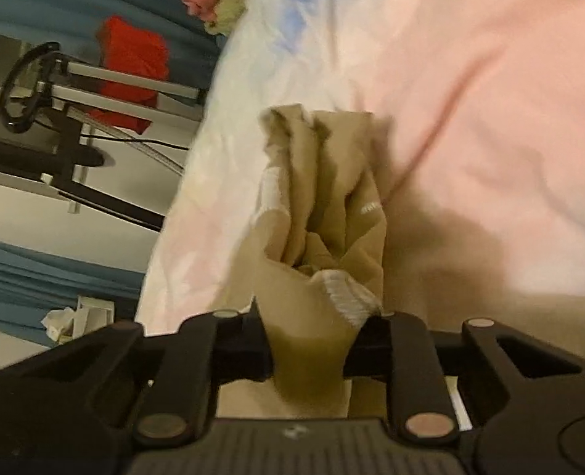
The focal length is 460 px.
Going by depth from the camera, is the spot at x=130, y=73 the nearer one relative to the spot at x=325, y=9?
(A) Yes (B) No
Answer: (B)
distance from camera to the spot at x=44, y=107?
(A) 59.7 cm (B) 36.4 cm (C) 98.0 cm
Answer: (C)
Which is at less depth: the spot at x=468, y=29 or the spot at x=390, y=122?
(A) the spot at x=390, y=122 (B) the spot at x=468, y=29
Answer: (B)
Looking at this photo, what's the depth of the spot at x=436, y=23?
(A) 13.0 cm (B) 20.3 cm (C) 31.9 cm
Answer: (B)
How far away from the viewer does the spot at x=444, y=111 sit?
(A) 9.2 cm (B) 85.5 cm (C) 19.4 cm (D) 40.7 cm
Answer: (C)
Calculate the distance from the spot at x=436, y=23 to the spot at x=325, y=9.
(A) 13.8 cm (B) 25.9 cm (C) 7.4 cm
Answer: (A)
